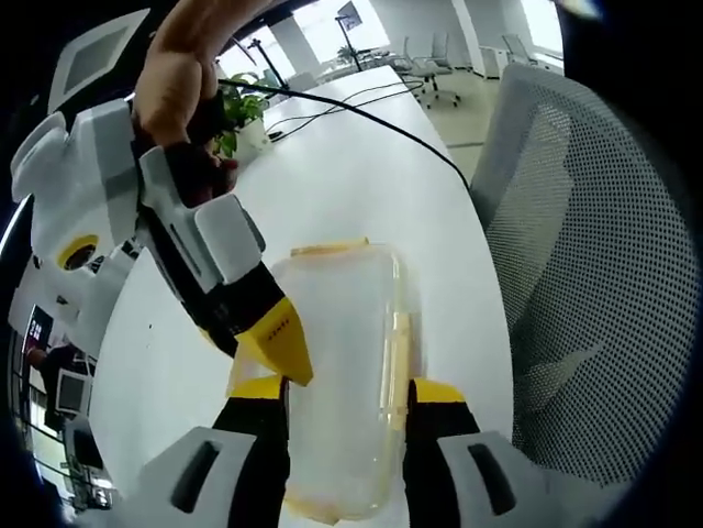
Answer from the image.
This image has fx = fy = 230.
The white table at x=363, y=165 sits 14.3 inches from the camera.
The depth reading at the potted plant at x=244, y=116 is 21.5 inches.
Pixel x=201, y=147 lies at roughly 2.9 inches from the camera.
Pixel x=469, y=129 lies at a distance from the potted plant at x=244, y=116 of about 77.9 inches.
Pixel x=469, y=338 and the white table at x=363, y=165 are 12.4 inches apart.
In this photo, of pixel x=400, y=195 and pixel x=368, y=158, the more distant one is pixel x=368, y=158.
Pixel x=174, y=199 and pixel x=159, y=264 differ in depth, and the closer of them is pixel x=174, y=199.
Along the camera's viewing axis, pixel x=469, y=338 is 6.5 inches out.
